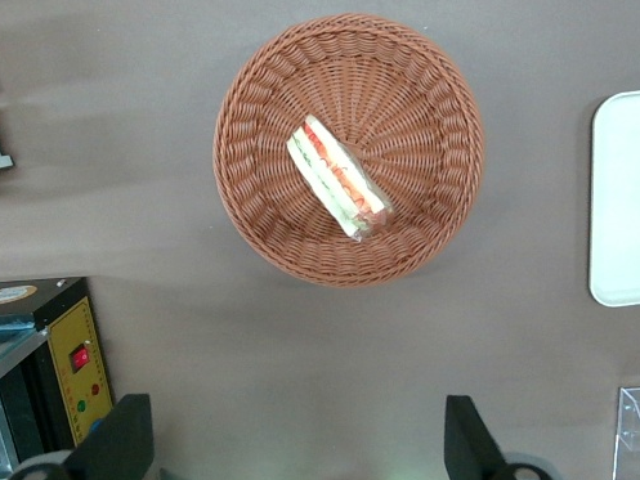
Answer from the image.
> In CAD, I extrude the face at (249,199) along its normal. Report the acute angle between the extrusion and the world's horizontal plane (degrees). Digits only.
34
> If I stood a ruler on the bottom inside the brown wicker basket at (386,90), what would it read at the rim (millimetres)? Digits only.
42
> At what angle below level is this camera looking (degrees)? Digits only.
74
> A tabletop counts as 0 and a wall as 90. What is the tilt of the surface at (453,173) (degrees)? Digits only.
58
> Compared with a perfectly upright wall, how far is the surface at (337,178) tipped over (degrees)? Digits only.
57
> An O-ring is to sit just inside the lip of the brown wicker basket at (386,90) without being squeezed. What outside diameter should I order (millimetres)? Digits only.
274
